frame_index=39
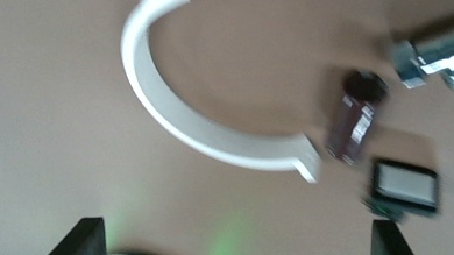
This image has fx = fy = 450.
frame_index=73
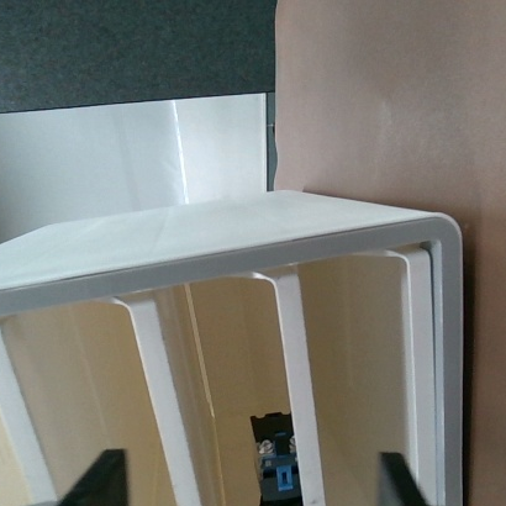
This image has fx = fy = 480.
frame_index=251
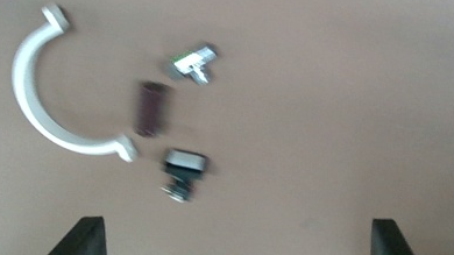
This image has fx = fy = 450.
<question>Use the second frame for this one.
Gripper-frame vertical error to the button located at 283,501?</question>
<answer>Down by 2.6 in.</answer>
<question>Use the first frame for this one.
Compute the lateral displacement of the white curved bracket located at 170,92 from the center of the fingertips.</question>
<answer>Left by 2.5 in.</answer>
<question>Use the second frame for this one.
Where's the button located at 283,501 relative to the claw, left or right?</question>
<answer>Right.</answer>
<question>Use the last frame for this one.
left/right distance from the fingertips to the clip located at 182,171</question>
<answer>Left by 3.6 in.</answer>
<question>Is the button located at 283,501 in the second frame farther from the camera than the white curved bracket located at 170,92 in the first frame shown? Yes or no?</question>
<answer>No.</answer>
